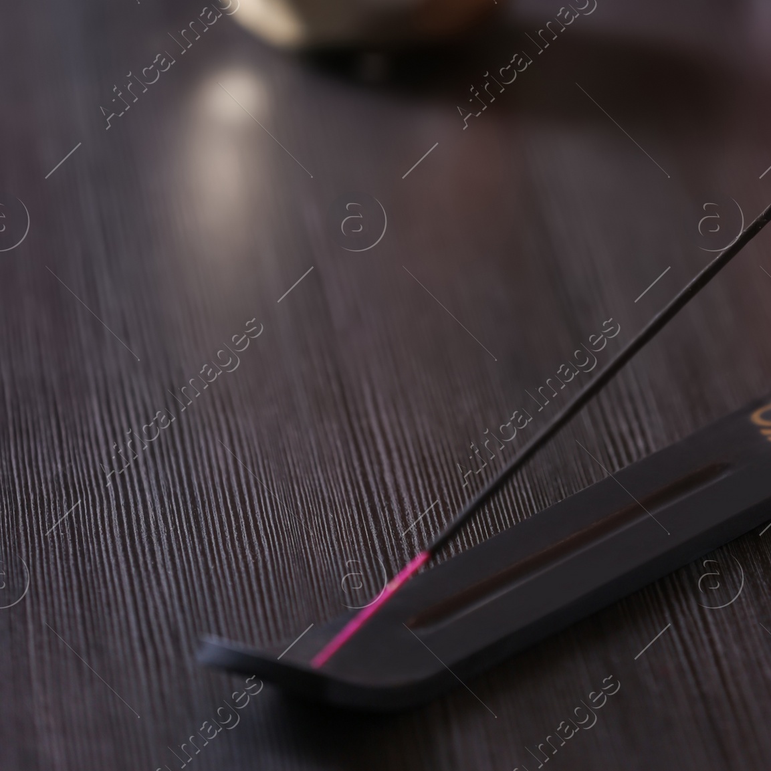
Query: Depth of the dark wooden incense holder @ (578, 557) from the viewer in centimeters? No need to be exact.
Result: 57cm
